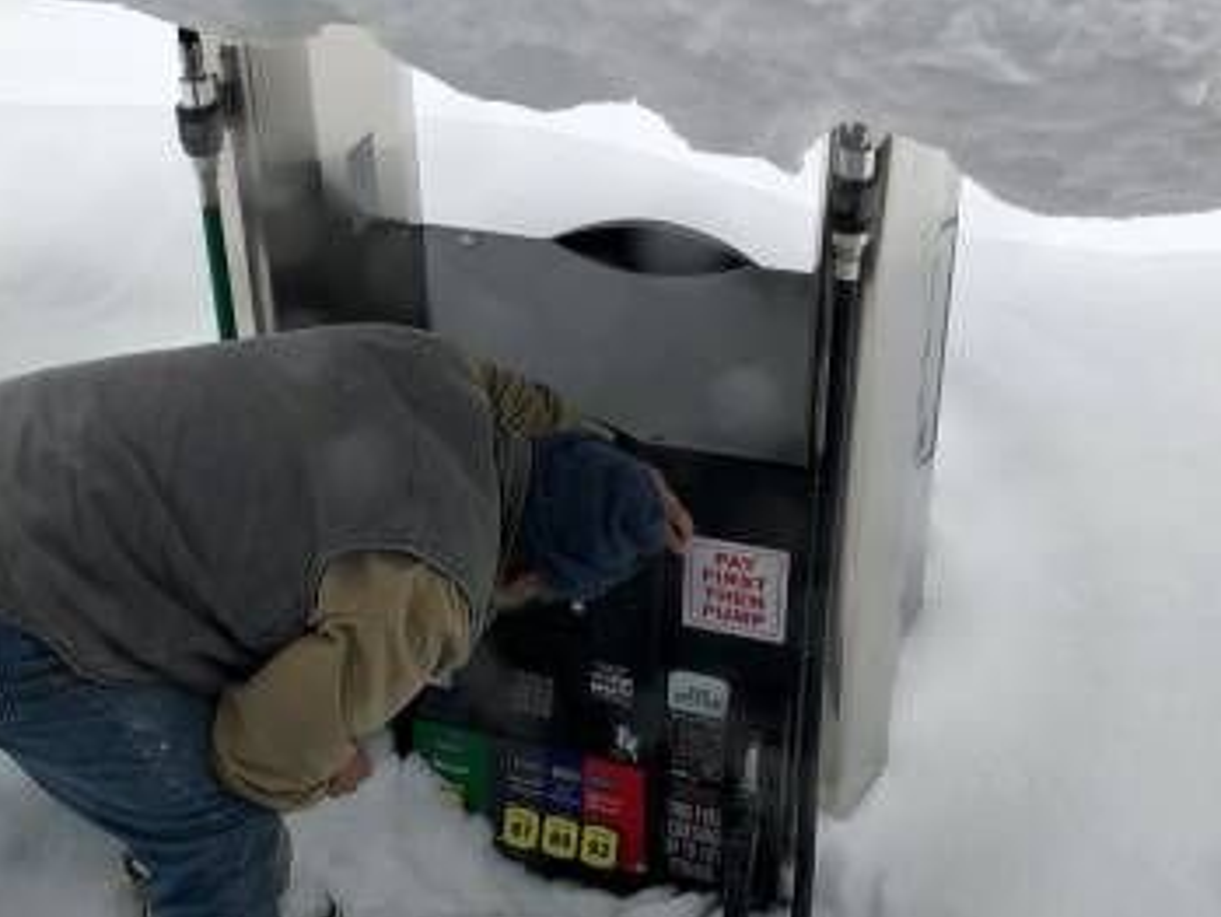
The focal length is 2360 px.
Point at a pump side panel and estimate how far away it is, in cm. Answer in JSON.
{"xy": [890, 460], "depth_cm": 299.5}
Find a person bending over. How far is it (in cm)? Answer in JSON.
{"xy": [236, 642], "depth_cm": 277.8}
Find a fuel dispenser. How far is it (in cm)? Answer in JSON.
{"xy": [697, 397], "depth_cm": 302.8}
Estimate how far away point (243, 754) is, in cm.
273.7
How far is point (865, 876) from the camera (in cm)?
329.3
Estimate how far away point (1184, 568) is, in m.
3.665
